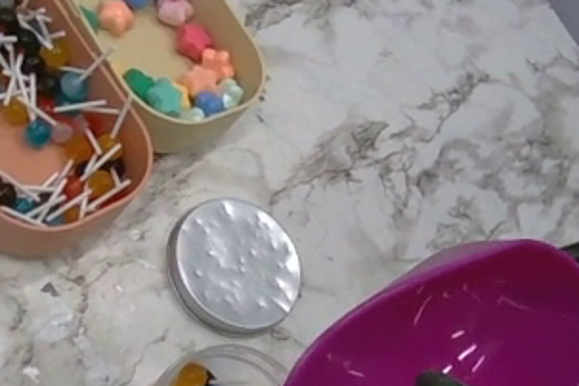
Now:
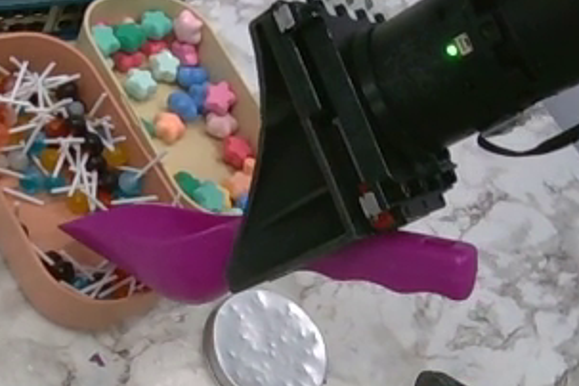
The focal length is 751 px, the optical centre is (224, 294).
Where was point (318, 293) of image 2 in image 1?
[289, 198]
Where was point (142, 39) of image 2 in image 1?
out of view
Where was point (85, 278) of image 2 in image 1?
[29, 199]
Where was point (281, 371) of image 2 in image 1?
[253, 288]
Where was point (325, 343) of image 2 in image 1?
[299, 253]
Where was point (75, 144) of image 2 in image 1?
[7, 43]
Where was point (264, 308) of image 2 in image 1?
[232, 220]
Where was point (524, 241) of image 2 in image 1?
[506, 127]
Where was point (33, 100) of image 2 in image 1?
out of view
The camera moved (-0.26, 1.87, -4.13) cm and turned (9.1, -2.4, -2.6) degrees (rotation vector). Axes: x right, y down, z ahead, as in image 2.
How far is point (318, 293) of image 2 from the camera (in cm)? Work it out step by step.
Match in image 1: (289, 198)
Lens distortion: small
Without the rotation = (289, 198) rotated by (-9.1, 2.4, 2.6) degrees = (322, 321)
Shift in y = 321 - 293 = 28 px
Pixels from centre = 321 - 294 = 27 px
Depth = (focal length * move down - pixels from centre * move ahead) / shift = (751 * 1.87 - 27 * (-4.13)) / 28 = (1404.37 - (-111.51)) / 28 = 1515.88 / 28 = 54.1 cm
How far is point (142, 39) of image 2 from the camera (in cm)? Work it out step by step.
Match in image 1: out of view, so can't triangulate
Estimated depth: about 52.8 cm
